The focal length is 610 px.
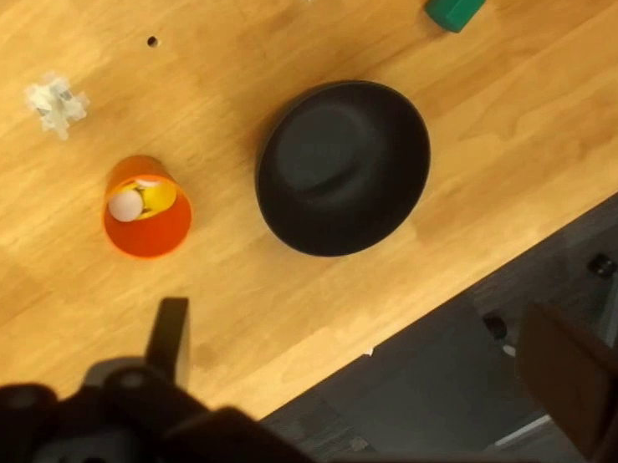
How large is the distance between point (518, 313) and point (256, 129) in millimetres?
1526

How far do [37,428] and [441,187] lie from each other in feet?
2.058

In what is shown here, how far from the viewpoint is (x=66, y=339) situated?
62.1 cm

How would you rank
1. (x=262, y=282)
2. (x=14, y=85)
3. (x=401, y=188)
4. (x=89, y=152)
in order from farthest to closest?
(x=262, y=282) > (x=401, y=188) > (x=89, y=152) > (x=14, y=85)

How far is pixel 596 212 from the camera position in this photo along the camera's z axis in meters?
1.848

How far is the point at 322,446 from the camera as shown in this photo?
1870 mm

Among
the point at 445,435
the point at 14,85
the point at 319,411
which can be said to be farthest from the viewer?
the point at 319,411

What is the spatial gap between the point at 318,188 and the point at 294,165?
1.47 inches

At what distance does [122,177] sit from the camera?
0.504 m

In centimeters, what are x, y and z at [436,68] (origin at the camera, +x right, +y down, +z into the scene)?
(12.1, -15.8, 62.1)

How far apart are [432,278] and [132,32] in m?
0.435

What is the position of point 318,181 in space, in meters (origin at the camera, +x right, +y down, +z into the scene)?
(0.008, -0.051, 0.632)

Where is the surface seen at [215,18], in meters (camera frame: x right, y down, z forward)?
(-0.081, -0.184, 0.530)

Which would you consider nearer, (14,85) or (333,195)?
(14,85)

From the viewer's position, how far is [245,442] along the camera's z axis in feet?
0.293

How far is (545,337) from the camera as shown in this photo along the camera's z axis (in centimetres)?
15.5

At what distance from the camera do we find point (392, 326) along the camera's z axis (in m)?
0.746

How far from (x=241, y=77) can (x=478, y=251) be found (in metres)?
0.357

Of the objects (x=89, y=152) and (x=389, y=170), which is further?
(x=389, y=170)

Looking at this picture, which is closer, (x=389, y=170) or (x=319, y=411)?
(x=389, y=170)

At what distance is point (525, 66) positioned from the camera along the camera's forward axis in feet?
2.151

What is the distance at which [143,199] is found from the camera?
53.4 cm

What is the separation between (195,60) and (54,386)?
1.248 feet
